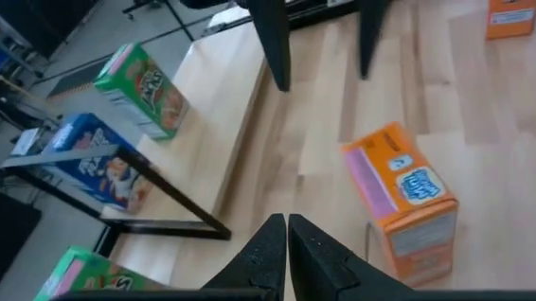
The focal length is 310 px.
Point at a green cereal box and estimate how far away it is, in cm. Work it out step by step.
Pixel: (133, 83)
Edge pixels: (111, 60), (178, 127)
Size in pixels = √((178 − 111)² + (127 − 60)²) = 95 px
Physical size ≈ 12.6 cm
Distance = focal length × physical size ÷ size in pixels = 310 × 12.6 ÷ 95 = 41.1 cm
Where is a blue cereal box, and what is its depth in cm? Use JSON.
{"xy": [100, 175], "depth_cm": 35.4}
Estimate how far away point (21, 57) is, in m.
4.120
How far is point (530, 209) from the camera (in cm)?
24.8
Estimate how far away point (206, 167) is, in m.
0.389
